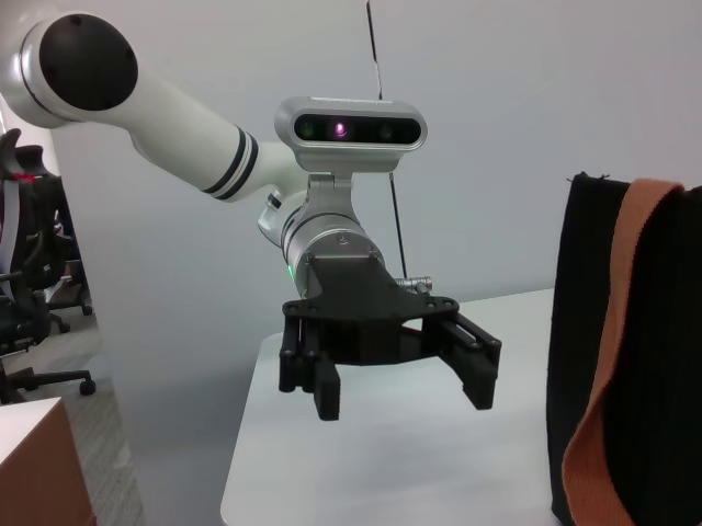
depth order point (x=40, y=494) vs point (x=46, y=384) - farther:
point (x=46, y=384)
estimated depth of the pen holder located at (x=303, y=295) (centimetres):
no pen holder in this image
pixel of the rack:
no rack visible
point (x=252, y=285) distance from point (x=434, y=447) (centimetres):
38.7
